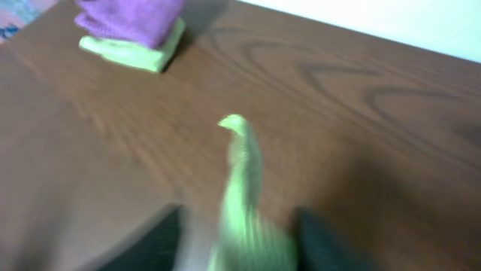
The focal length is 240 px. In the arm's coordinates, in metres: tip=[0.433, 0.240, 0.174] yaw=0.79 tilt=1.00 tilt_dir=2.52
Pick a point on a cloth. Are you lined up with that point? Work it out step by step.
Cloth: pixel (137, 21)
Where the gripper would land, going straight down: (282, 261)
Offset right in the picture ≈ -0.184 m
Offset up in the picture ≈ 0.325 m
Picture right, in the arm's axes = (cos(yaw), sin(yaw)) = (cos(0.79), sin(0.79)) = (0.704, 0.710)
Picture up, in the arm's axes = (-sin(yaw), cos(yaw)) = (-0.710, 0.704)
Move = offset right * picture right + offset up * picture up = -0.184 * (0.704, 0.710) + 0.325 * (-0.710, 0.704) = (-0.360, 0.098) m
Target = tip + move = (0.433, 0.240) + (-0.360, 0.098) = (0.073, 0.338) m
Distance to move = sqrt((-0.360)^2 + 0.098^2) = 0.373 m
Lined up (within 0.02 m)? 0.373 >= 0.02, so no
